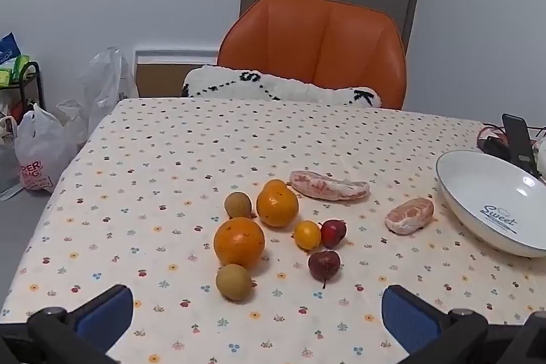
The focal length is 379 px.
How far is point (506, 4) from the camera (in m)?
1.054
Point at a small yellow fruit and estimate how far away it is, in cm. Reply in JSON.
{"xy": [306, 234], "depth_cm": 33.1}
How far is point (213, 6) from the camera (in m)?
1.609
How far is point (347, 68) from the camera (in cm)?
90.9
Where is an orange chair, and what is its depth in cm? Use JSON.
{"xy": [314, 53], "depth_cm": 94.0}
